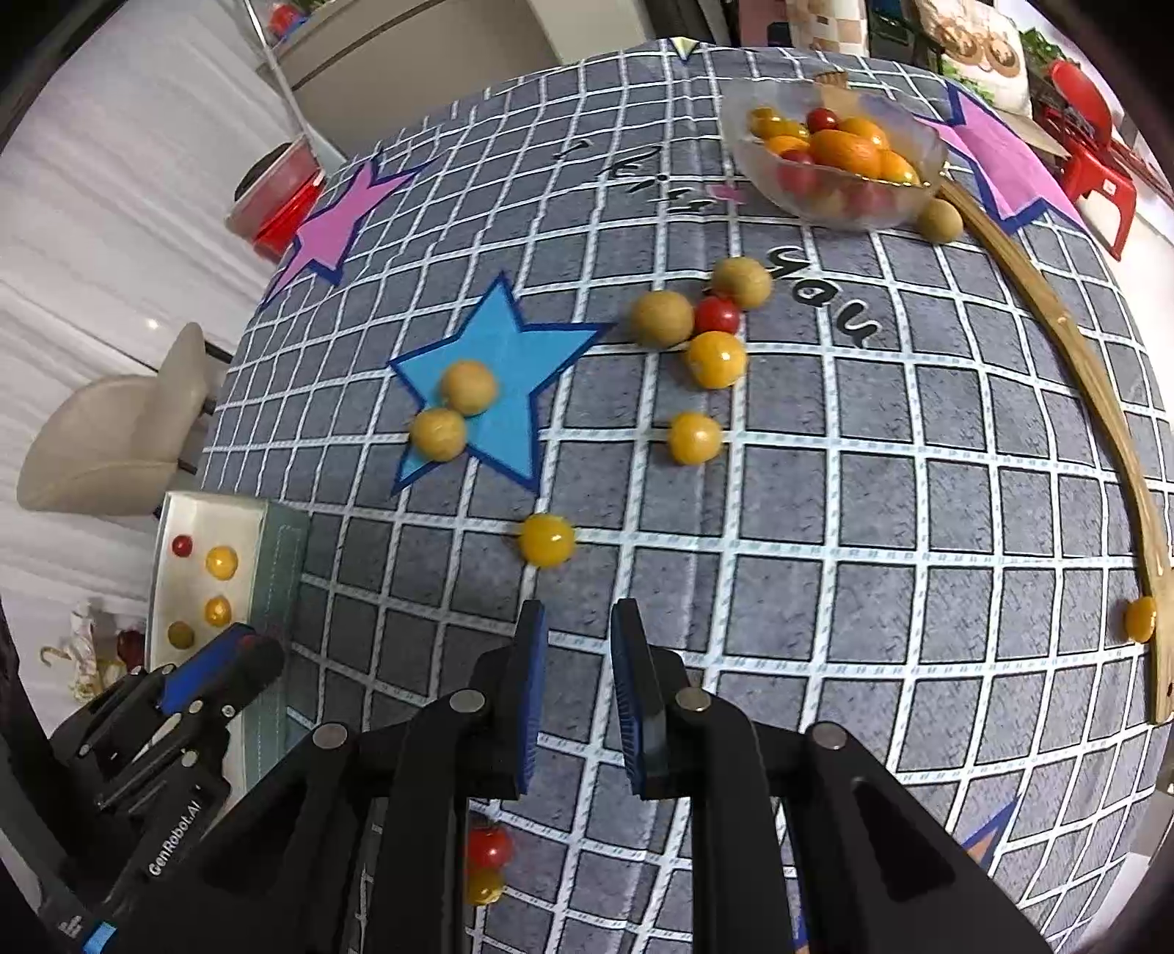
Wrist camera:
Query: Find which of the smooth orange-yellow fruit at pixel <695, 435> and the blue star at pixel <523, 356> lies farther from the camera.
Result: blue star
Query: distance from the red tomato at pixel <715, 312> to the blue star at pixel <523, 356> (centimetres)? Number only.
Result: 9.5
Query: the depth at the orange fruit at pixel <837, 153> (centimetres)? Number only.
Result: 13.4
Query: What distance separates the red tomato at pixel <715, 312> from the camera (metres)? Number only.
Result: 0.167
